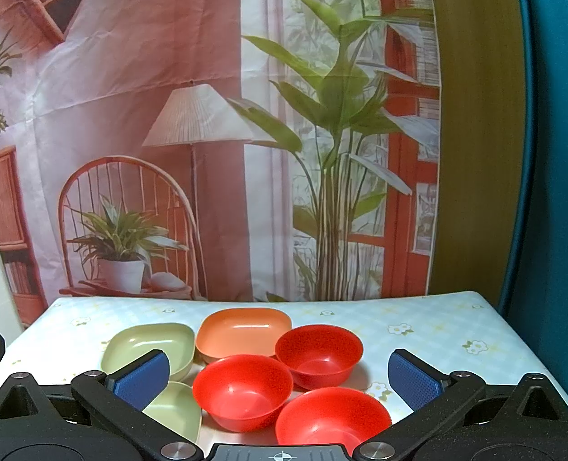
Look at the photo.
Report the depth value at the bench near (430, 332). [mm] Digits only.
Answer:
521
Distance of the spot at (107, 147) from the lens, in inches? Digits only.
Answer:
26.8
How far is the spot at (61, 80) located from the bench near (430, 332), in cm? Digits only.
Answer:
98.0
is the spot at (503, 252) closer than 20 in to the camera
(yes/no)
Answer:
No.
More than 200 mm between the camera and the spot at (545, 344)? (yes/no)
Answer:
Yes.
